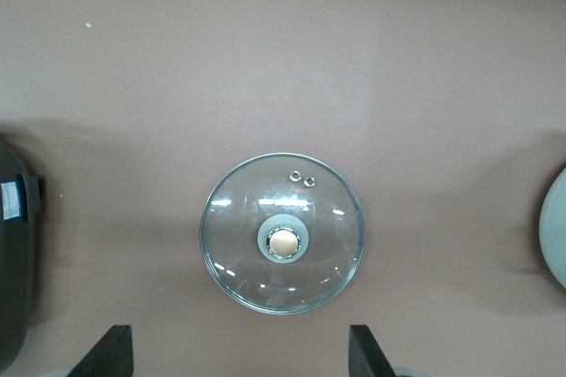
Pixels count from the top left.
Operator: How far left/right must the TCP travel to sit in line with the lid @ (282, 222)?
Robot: 1.3 inches right
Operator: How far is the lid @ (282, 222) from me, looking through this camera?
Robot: About 20.0 inches
